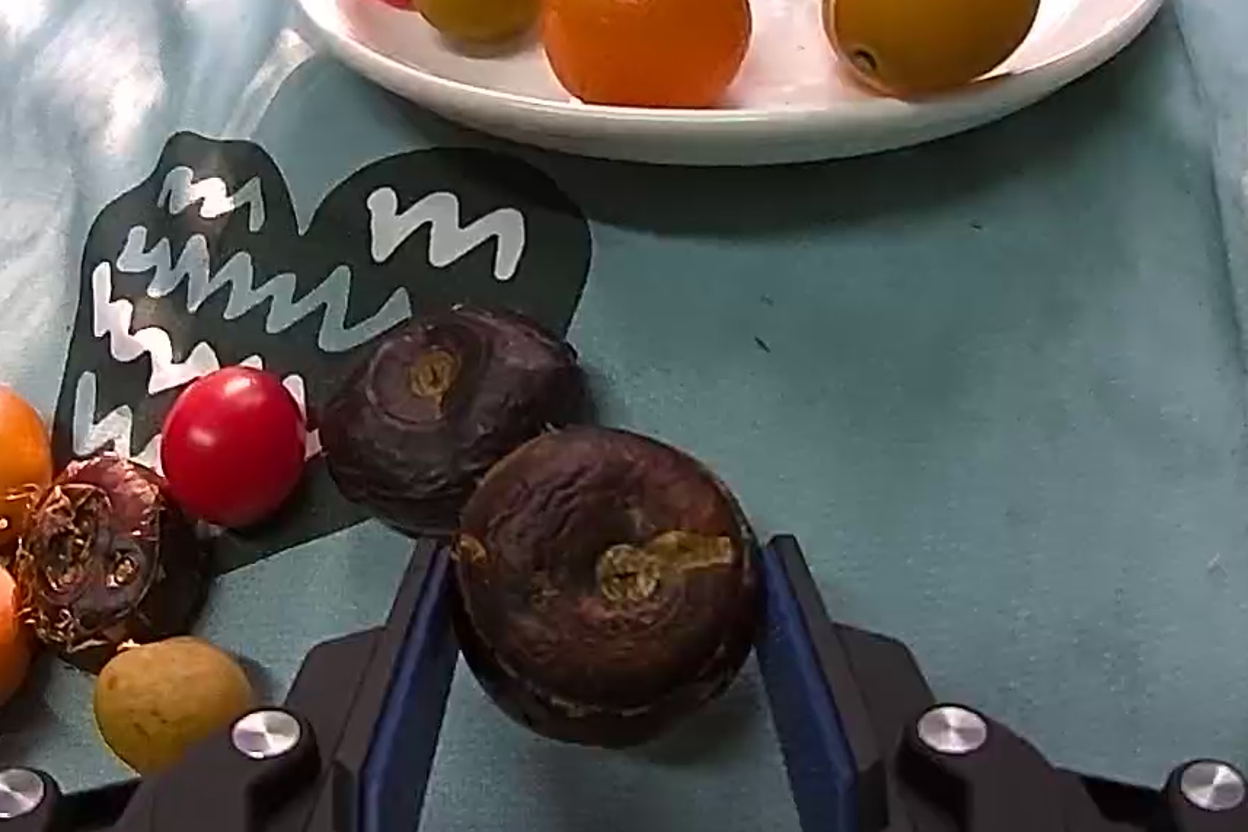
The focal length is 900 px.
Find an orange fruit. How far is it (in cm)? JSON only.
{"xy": [644, 13], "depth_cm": 17.4}
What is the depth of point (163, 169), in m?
0.231
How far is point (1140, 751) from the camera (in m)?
0.112
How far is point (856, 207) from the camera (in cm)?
18.5
